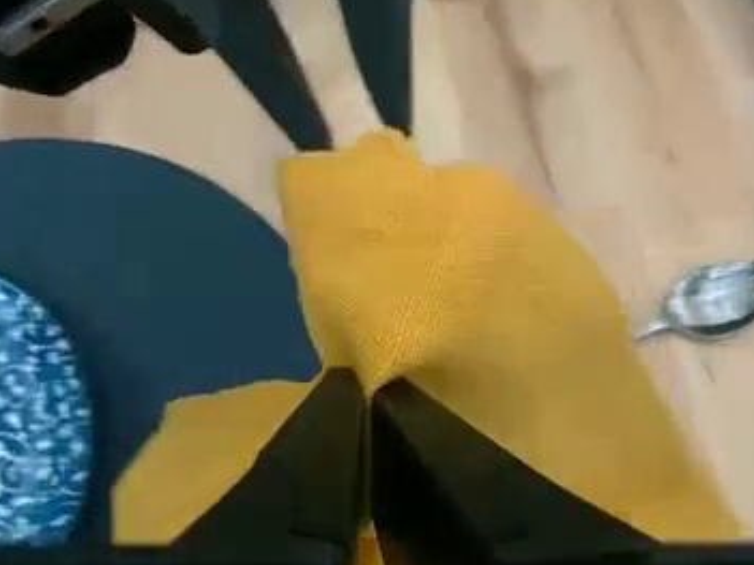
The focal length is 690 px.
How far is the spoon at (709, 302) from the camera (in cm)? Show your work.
True span ≈ 4.1 cm
Opposite edges: (706, 264), (712, 339)
Span in pixels = √((712 − 706)² + (339 − 264)²) = 75 px
Depth = focal length × true span ÷ span in pixels = 690 × 4.1 ÷ 75 = 37.7 cm
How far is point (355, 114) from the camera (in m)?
0.443
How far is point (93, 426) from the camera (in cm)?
33.7
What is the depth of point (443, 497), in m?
0.066
